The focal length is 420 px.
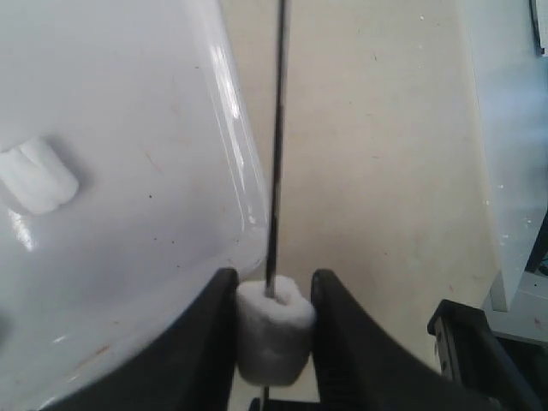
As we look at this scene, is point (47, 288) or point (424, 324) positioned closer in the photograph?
point (47, 288)

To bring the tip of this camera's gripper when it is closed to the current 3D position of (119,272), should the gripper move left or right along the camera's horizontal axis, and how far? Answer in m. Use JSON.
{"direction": "left", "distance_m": 0.072}

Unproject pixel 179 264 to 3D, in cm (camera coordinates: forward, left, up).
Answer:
(22.0, 4.9, -4.0)

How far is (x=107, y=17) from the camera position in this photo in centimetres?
20.2

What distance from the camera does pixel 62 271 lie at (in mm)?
175

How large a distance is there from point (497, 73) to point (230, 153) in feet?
2.470

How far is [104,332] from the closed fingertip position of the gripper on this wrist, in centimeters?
10.5

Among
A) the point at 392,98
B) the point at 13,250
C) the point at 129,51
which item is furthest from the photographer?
the point at 392,98

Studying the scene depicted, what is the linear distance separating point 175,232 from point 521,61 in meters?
1.065

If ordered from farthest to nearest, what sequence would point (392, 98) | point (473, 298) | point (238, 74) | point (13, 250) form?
point (473, 298)
point (392, 98)
point (238, 74)
point (13, 250)

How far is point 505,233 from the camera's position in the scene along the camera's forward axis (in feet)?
2.538

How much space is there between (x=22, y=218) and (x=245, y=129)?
5.24 inches

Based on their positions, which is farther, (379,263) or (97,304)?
(379,263)

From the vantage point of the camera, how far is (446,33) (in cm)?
60.9

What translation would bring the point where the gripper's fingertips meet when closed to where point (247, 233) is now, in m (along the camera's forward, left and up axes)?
(0.139, 0.018, 0.003)

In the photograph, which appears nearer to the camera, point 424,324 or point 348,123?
point 348,123

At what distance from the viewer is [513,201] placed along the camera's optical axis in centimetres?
83.8

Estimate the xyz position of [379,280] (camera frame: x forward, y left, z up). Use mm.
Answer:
(394, -100, -88)

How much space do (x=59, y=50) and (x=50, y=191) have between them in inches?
2.41

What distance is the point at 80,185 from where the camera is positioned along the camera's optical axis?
184 mm

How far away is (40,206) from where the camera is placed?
171 mm

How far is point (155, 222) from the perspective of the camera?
0.211 m

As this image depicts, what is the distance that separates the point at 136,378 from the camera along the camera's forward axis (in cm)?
6.7

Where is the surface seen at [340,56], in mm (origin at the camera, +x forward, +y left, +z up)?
(378, -60, 117)

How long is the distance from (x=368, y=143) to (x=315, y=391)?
221 mm

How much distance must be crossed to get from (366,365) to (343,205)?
0.953 ft

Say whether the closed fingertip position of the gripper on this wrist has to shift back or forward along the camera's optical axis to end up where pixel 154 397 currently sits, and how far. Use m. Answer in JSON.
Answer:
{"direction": "back", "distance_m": 0.059}
